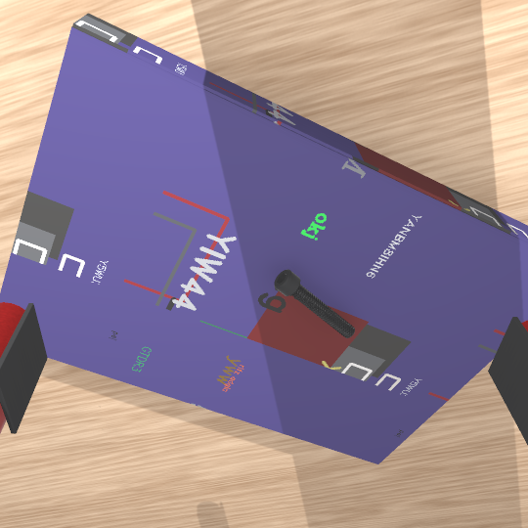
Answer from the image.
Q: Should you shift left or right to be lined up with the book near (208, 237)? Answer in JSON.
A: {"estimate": "left"}
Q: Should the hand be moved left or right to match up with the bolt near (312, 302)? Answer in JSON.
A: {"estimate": "right"}
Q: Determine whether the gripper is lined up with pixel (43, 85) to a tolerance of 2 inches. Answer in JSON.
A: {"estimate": false}
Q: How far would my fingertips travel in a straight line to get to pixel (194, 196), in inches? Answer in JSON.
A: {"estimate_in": 3.3}
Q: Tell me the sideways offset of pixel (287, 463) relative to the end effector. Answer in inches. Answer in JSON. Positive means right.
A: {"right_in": 1.1}
